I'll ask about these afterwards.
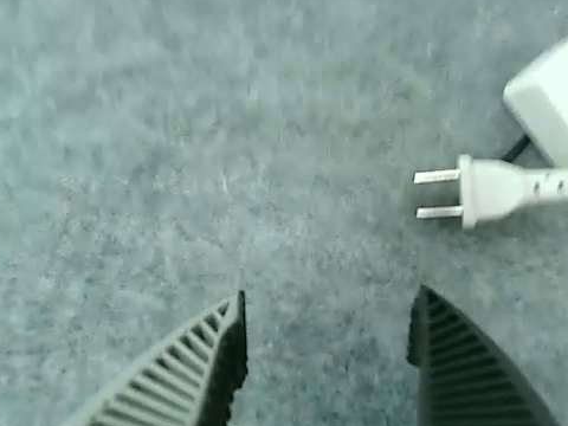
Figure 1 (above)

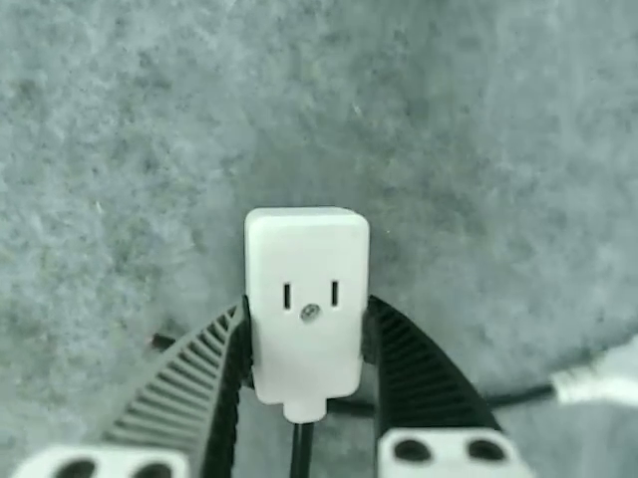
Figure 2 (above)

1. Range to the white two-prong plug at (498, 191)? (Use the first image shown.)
0.174 m
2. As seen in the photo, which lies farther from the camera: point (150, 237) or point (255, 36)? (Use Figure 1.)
point (255, 36)
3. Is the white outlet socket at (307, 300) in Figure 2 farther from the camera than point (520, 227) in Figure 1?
no
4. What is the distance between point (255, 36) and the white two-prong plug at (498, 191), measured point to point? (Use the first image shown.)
0.112 m
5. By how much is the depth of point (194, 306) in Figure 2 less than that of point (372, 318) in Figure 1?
0.046 m
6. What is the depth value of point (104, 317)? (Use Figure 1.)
0.169 m
